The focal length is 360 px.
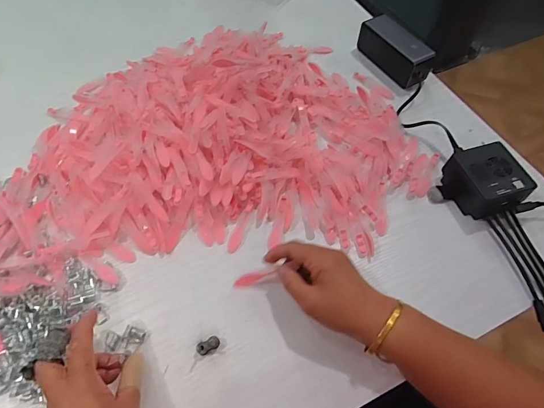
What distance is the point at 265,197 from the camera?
451 millimetres

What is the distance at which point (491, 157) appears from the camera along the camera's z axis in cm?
43.6

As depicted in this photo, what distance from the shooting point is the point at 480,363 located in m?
0.320

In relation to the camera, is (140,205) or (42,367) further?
(140,205)

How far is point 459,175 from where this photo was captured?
44.6cm

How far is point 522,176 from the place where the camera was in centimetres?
42.2

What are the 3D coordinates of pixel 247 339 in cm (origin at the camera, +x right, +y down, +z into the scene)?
(-2.5, 14.1, 38.0)

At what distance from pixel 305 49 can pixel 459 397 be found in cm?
53.1

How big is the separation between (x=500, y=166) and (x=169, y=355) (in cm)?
43.3

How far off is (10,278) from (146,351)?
17.4 cm

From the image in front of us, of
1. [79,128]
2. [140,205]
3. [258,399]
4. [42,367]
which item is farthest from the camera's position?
[79,128]

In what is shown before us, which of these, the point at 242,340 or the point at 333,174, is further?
the point at 333,174

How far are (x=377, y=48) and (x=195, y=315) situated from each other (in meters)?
0.487

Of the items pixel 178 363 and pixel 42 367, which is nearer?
pixel 42 367

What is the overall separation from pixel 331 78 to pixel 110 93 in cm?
34.1

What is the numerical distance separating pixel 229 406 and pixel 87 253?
0.765 ft

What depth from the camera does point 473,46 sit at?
60.13 inches

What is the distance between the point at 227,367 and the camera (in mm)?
368

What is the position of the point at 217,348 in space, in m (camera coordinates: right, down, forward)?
(-0.056, 0.149, 0.376)

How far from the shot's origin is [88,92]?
56.6cm

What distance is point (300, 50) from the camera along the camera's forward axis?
60.3cm

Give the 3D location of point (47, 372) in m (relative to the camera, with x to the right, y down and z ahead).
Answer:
(-0.188, 0.142, 0.308)

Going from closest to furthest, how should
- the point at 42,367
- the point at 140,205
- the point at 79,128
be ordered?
1. the point at 42,367
2. the point at 140,205
3. the point at 79,128
